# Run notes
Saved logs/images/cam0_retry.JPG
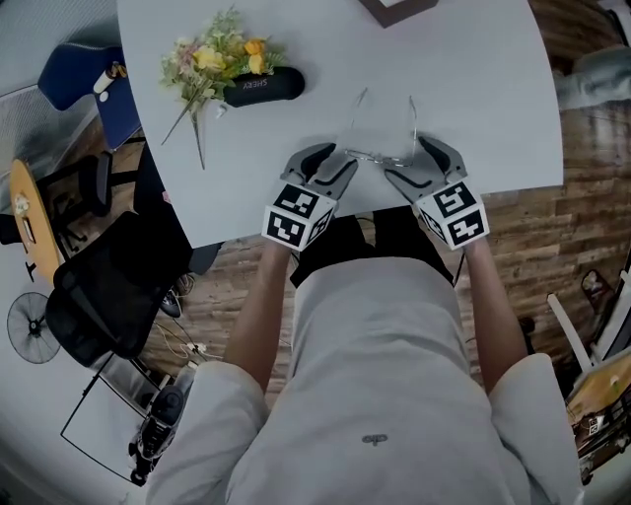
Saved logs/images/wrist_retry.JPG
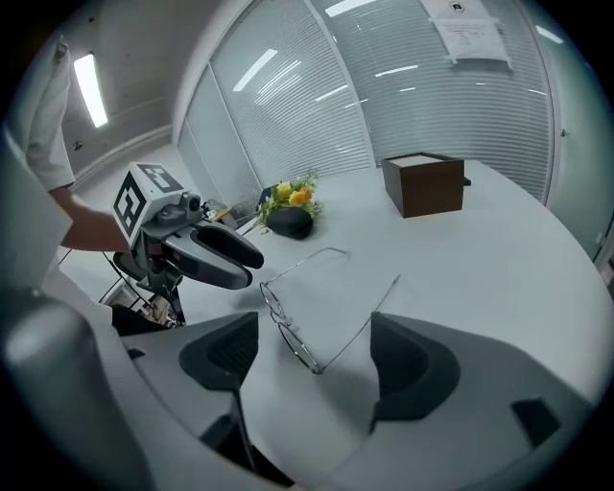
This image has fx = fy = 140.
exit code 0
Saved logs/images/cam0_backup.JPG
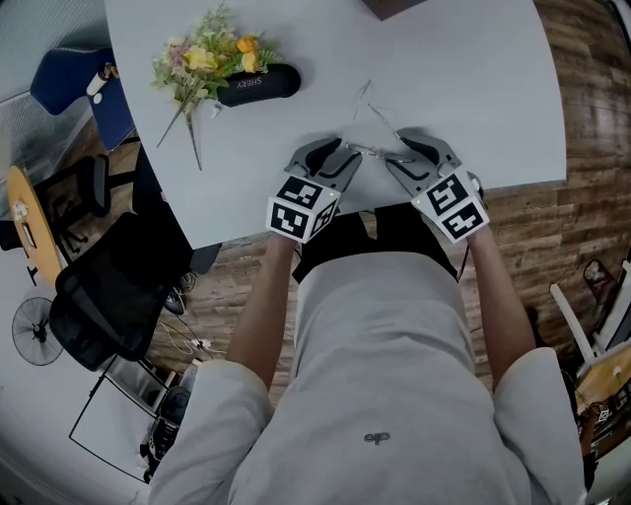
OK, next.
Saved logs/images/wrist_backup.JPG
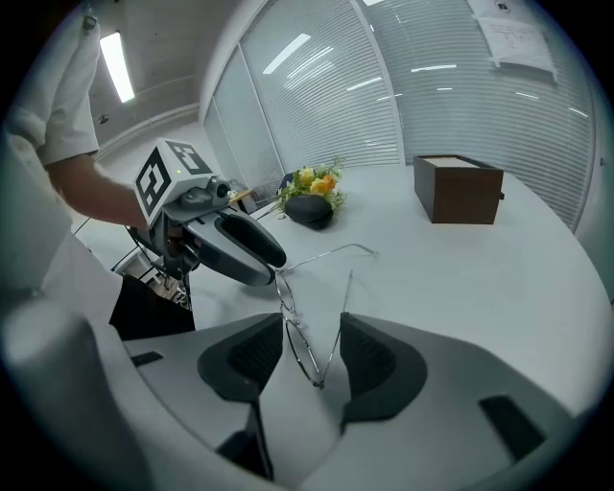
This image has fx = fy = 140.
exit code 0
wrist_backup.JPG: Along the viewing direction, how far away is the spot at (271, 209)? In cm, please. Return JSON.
{"result_cm": 53.5}
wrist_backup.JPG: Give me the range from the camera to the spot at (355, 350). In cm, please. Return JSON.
{"result_cm": 7.3}
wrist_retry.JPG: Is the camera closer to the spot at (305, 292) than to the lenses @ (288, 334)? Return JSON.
{"result": false}
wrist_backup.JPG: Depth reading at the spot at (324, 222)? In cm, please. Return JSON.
{"result_cm": 29.6}
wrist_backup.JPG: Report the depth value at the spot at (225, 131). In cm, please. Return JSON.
{"result_cm": 169.1}
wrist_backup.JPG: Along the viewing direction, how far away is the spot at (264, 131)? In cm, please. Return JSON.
{"result_cm": 121.6}
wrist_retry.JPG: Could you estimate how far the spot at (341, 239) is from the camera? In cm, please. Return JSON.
{"result_cm": 27.4}
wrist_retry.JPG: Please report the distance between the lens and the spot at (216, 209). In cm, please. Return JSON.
{"result_cm": 254.5}
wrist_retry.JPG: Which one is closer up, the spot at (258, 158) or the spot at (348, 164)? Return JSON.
{"result": "spot at (348, 164)"}
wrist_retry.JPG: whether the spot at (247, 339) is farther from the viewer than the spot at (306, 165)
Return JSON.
{"result": false}
